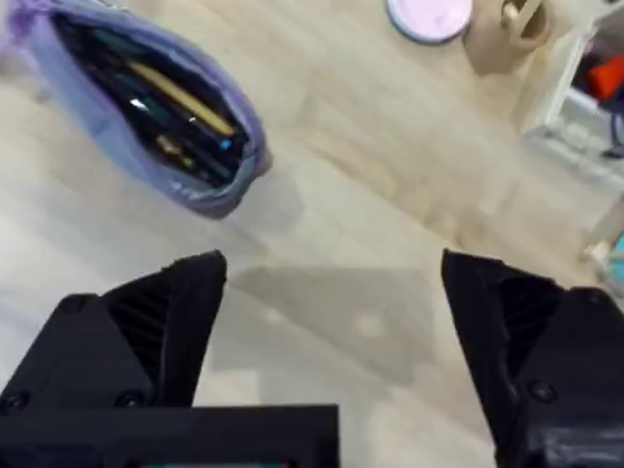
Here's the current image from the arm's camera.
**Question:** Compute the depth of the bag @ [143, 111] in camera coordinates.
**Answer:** 366 millimeters

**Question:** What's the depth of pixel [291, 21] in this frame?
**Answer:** 427 millimeters

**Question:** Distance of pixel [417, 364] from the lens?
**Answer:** 419 millimeters

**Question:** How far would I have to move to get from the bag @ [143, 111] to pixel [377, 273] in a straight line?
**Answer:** 233 millimeters

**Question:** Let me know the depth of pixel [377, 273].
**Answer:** 421 millimeters

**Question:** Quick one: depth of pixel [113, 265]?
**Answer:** 390 millimeters

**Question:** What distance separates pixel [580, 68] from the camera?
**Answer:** 436 millimeters

